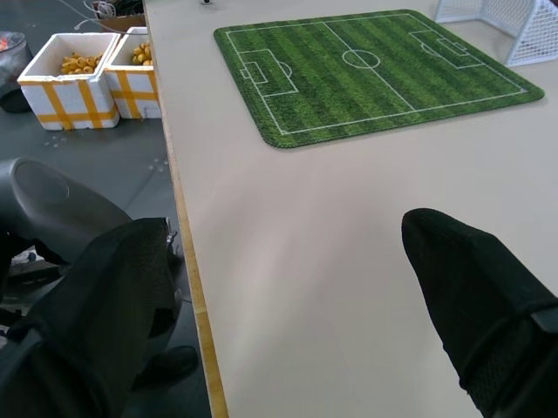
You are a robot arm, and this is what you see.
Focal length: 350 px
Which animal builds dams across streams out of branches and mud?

The beaver.

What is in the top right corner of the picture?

A small white toy goal.

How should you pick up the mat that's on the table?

Pinch it gently by one edge and lift slowly, since it looks thin and flat.

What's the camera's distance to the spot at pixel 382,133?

Somewhere near 0.237 m.

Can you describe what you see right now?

My black gripper fingers are over a pale table with a green soccer-field mat and a small white goal on it, and there are white boxes on the floor to the left.

